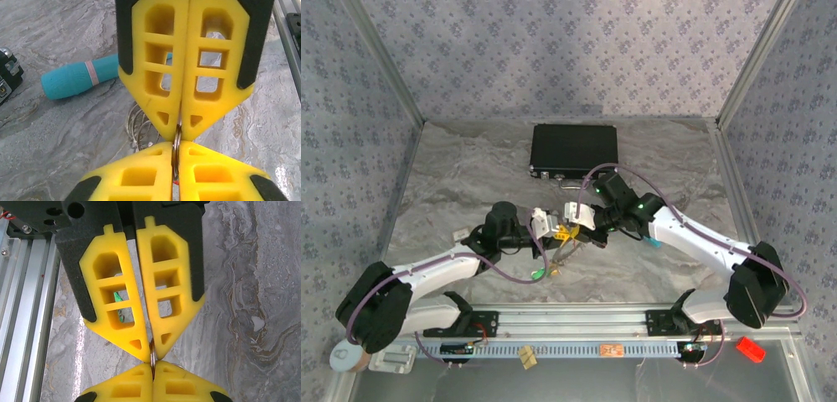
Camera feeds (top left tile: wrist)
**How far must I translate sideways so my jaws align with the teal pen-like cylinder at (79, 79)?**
12.9 cm left to line up with the teal pen-like cylinder at (79, 79).

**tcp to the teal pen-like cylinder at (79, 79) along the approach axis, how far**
19.6 cm.

